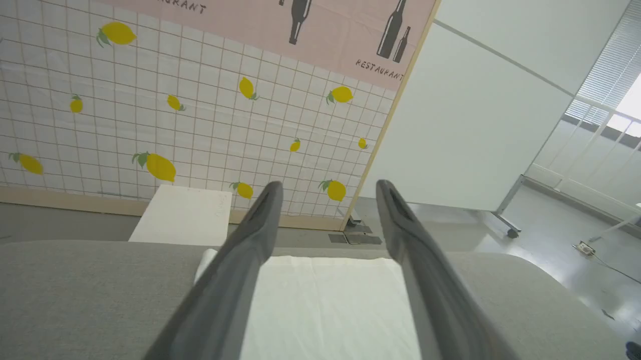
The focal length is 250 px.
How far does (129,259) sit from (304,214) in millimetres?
676

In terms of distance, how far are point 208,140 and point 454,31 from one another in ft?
3.229

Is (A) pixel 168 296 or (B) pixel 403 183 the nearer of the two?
(A) pixel 168 296

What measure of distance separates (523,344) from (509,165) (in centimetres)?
135.5

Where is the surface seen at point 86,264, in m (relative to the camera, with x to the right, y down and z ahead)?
(-0.280, 0.115, 0.283)

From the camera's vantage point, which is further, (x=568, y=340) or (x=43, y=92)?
(x=43, y=92)

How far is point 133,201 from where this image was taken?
76.6cm

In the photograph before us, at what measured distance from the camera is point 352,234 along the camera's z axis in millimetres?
1047

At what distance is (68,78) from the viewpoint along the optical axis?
567 millimetres

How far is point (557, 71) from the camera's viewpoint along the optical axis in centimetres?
115.3

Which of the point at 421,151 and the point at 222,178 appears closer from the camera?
the point at 222,178

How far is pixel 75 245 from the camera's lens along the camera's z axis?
0.305m

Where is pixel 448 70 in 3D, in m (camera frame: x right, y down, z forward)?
(0.537, -0.414, 1.004)

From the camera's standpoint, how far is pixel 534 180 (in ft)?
9.480

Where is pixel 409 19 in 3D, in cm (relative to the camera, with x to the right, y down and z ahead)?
(26.3, -43.9, 70.4)

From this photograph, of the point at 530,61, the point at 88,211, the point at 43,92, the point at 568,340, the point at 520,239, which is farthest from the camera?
the point at 520,239

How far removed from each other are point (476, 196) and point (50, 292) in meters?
1.728

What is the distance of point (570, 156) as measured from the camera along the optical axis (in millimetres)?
2524

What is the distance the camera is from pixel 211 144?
0.736 meters

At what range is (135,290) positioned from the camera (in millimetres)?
272

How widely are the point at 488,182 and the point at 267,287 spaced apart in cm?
152.9

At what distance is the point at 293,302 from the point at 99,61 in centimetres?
70.3

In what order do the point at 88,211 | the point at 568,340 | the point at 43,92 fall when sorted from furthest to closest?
the point at 88,211 > the point at 43,92 > the point at 568,340
